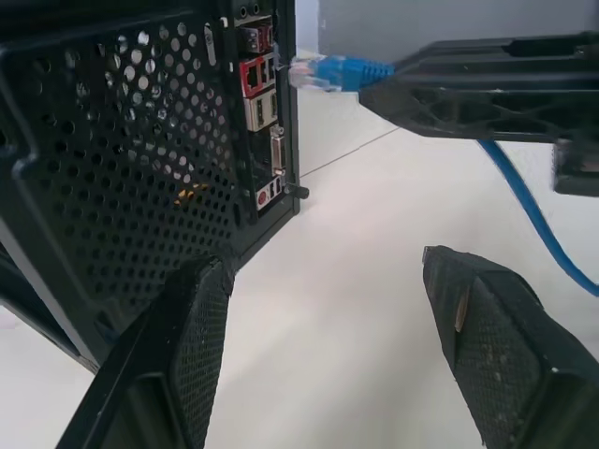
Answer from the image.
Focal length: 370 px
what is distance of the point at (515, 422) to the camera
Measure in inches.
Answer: 2.4 in
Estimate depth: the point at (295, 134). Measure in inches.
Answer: 10.9 in
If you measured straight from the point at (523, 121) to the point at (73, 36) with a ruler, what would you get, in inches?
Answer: 5.8 in
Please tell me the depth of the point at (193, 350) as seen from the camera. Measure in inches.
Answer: 2.7 in
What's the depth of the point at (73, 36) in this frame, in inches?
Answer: 4.9 in
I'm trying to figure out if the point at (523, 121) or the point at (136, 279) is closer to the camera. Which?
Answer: The point at (523, 121)
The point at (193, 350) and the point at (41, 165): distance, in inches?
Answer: 4.1 in
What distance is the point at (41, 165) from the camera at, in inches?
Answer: 5.1 in
